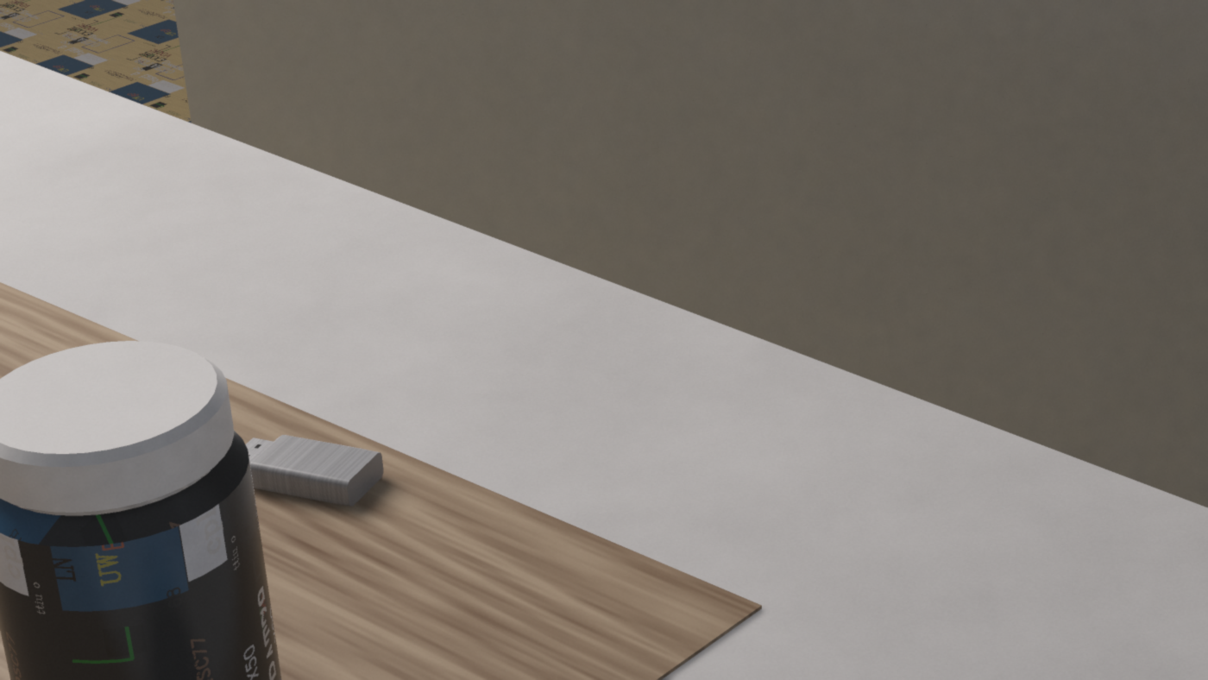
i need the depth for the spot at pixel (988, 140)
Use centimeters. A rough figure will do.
95 cm.
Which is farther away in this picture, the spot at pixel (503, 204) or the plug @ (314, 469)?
The spot at pixel (503, 204).
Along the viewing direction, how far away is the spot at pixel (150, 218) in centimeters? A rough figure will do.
85 cm.
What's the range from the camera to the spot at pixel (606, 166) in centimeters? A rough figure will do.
113 cm.
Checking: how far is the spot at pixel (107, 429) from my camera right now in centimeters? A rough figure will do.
50 cm.
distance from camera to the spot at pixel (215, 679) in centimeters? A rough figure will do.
52 cm.
